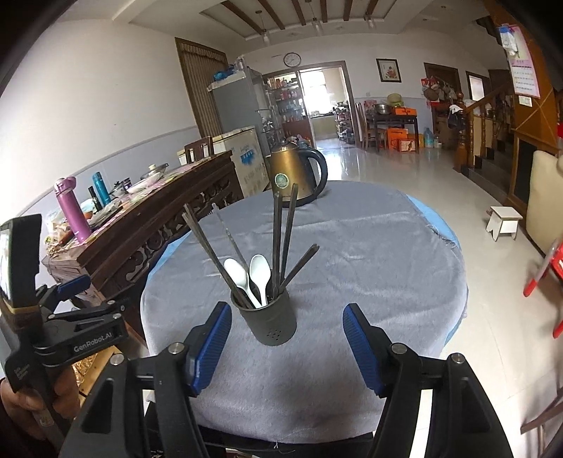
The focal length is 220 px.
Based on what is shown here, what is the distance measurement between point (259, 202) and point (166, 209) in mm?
354

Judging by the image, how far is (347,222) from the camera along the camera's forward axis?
0.56m

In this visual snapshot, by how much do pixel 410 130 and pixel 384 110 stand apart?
83.5 centimetres

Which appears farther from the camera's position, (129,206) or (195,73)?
(195,73)

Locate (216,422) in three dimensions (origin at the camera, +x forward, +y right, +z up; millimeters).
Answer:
(219, -96, -244)

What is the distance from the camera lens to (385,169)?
2.63m

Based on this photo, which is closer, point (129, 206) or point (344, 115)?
point (129, 206)

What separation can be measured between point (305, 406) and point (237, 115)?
130.22 inches

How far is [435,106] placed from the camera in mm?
3053

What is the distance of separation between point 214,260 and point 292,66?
16.152 feet

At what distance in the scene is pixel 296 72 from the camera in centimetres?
344.0

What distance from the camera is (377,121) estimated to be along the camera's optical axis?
3208 millimetres

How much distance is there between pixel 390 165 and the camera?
2.77 meters

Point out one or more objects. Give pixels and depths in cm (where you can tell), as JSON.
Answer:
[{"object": "dark cylindrical utensil holder", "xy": [269, 321], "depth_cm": 27.8}, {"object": "grey-clothed round table", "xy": [369, 264], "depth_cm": 41.6}, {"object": "small white stool", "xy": [503, 222]}]

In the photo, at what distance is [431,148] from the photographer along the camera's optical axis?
338.1 cm

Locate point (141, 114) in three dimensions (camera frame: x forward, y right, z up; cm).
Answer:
(140.3, -134.7, 125.2)

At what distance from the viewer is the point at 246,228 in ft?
2.18

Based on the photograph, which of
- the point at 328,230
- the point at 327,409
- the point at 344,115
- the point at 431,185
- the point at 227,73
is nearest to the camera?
the point at 327,409
